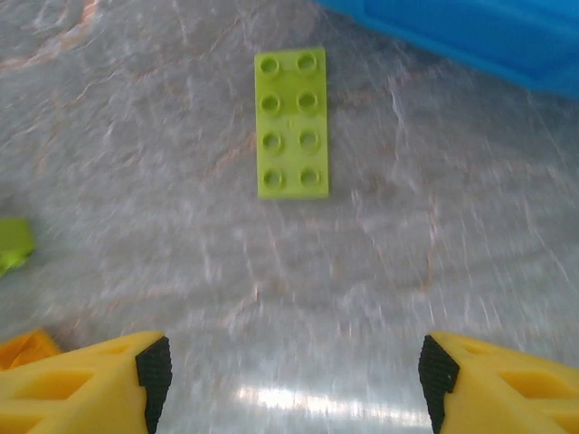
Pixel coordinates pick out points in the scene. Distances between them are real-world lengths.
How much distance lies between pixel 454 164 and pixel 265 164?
82 mm

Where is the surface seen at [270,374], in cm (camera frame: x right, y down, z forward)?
(-1.1, 7.8, 17.0)

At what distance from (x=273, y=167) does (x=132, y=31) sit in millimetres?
104

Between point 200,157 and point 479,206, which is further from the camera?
point 200,157

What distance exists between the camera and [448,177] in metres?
0.153

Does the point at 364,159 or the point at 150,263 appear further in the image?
the point at 150,263

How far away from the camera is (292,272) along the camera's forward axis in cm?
16.6

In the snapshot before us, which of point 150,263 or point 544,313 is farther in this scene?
point 150,263

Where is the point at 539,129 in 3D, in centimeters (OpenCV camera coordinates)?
(10.2, -3.5, 14.5)

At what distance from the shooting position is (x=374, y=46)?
156 millimetres

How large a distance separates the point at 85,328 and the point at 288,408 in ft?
0.377

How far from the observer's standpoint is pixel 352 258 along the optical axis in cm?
16.1

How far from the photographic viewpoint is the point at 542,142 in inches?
5.73

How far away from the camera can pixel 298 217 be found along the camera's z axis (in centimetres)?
16.5

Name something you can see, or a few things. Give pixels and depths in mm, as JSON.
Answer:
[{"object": "flat green lego", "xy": [291, 122], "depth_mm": 154}]

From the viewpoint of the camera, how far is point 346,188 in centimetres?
16.0

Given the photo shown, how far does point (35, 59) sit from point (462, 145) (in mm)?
219

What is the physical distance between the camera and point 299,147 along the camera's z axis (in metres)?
0.151
